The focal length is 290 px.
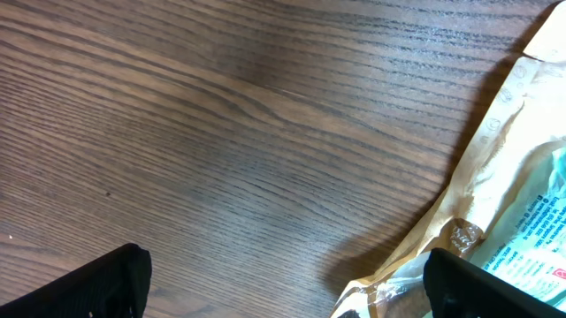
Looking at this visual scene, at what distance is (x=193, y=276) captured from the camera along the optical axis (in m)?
0.202

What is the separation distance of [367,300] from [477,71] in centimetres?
13.7

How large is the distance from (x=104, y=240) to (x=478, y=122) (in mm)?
244

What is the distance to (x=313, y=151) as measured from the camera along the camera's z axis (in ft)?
0.519

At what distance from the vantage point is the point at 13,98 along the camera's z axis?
17.2 centimetres

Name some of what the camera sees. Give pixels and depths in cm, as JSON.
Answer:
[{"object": "tan packet", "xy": [518, 159], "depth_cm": 12.7}]

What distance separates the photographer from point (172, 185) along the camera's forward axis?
0.178 metres

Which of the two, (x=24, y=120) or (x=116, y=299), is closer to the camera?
(x=116, y=299)

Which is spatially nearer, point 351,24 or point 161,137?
point 351,24

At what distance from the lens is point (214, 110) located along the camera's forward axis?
0.158 meters

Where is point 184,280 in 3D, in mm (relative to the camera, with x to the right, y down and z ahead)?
(-72, 86, 205)

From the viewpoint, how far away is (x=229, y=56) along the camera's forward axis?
5.77 inches

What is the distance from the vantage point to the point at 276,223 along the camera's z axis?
0.583 feet

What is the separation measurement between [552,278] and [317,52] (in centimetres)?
14.2

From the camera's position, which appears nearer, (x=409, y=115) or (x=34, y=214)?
(x=409, y=115)

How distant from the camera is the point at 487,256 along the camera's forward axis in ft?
0.432

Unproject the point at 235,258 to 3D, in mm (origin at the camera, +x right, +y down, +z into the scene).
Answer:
(-32, 66, 191)

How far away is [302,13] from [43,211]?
0.217 m
